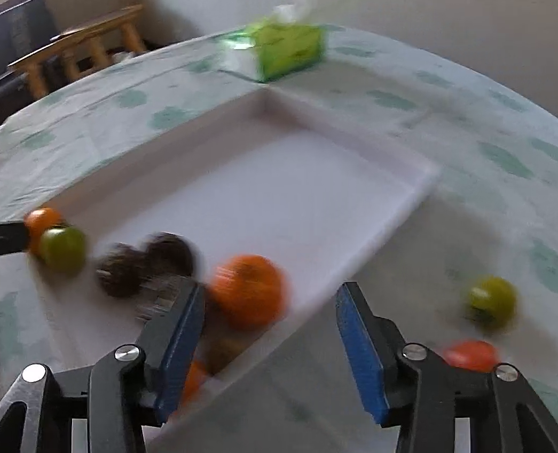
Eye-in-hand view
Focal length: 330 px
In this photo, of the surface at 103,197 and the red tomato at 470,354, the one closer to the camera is the red tomato at 470,354.
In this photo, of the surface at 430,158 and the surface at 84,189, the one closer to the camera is the surface at 84,189.
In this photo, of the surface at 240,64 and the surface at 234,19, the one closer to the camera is the surface at 240,64.
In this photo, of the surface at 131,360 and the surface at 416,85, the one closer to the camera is the surface at 131,360.
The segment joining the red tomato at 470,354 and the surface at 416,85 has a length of 38.2 cm.
